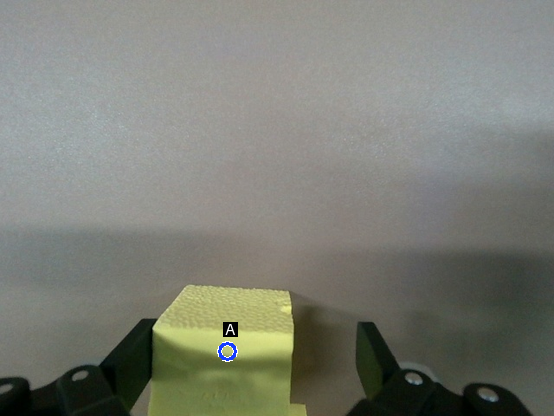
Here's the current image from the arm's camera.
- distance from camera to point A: 5.2 inches
